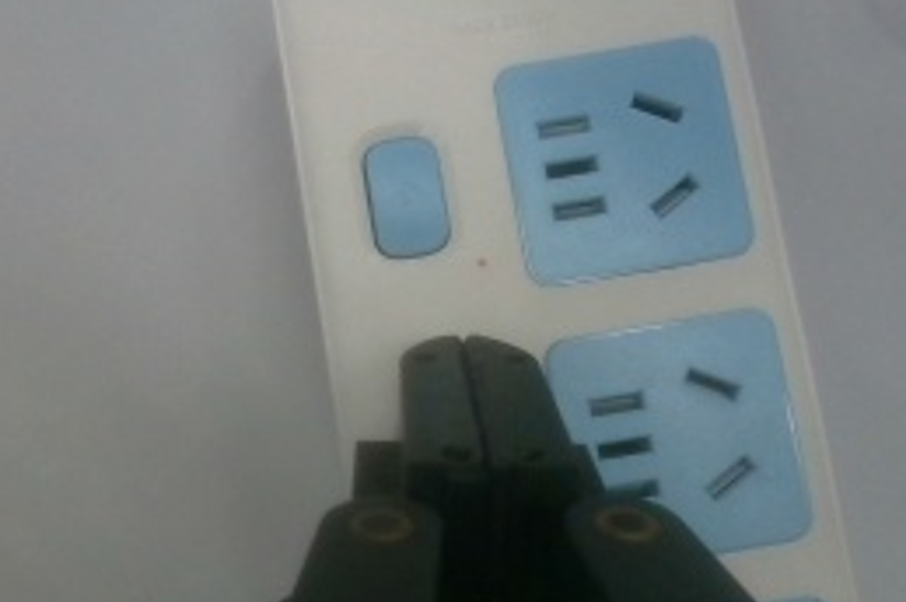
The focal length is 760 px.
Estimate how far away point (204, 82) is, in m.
0.146
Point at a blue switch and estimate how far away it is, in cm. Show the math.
Pixel: (404, 187)
Opposite edges: (396, 138), (416, 255)
Size in the image = √((416 − 396)² + (255 − 138)²) = 119 px
Actual size ≈ 1.8 cm
Distance = focal length × actual size / size in the image = 760 × 1.8 / 119 = 11.5 cm
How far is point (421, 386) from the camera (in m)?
0.086
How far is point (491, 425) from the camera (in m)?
0.080
